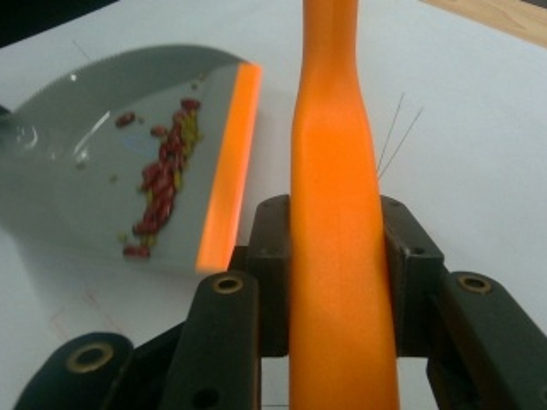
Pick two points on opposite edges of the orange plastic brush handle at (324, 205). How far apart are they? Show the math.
True span ~ 2.1 cm
Edge pixels: (291, 207), (379, 203)
Span in the image = sqrt((379 - 291)**2 + (207 - 203)**2) = 88 px
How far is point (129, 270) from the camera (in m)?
0.23
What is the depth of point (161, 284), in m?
0.22
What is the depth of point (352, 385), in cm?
7.1
